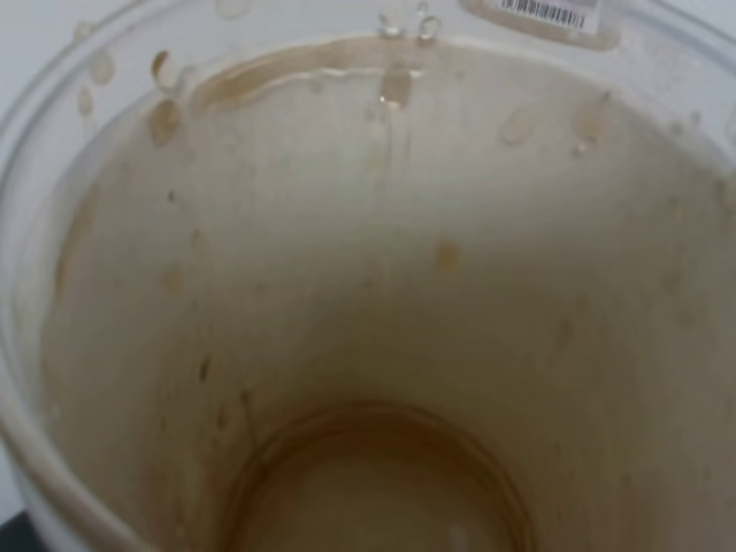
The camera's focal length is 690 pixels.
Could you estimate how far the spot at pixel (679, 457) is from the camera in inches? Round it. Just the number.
4
